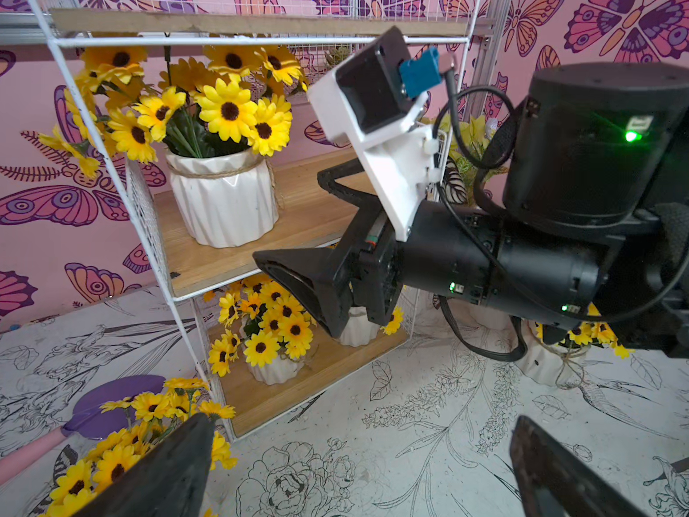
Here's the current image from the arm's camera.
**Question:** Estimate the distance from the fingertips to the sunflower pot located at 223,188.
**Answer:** 22.4 cm.

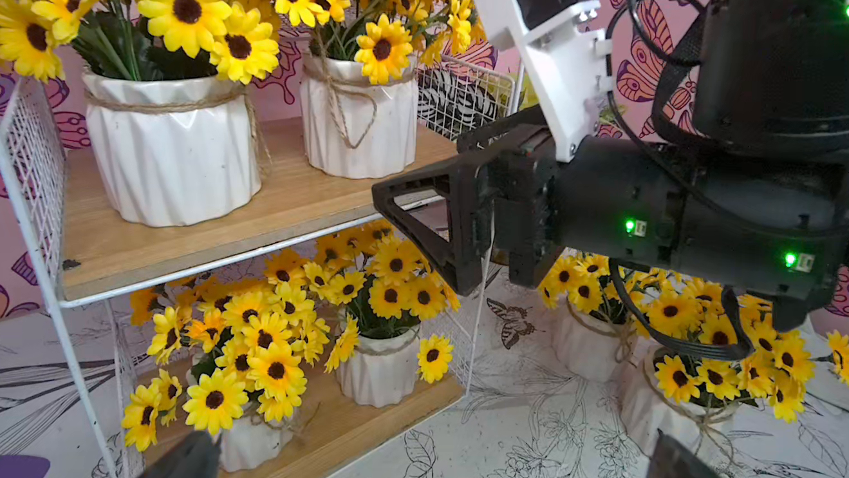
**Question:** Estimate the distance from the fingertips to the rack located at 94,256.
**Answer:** 22.8 cm.

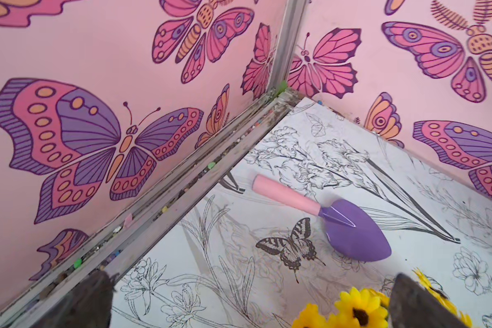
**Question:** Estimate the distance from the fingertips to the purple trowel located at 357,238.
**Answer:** 33.2 cm.

